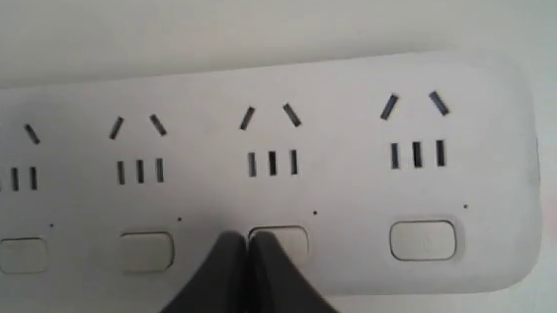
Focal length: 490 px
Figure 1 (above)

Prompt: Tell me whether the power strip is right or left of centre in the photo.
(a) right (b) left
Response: a

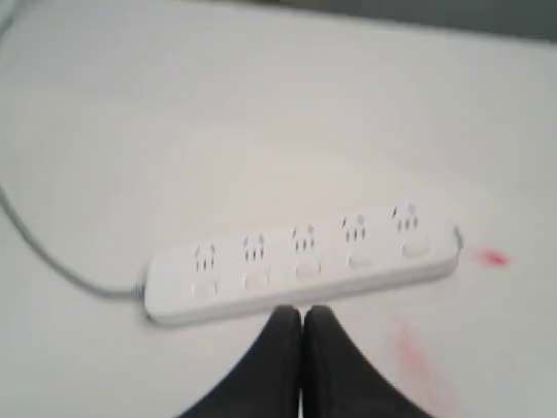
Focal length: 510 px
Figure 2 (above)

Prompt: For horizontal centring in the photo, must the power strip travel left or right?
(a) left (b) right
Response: a

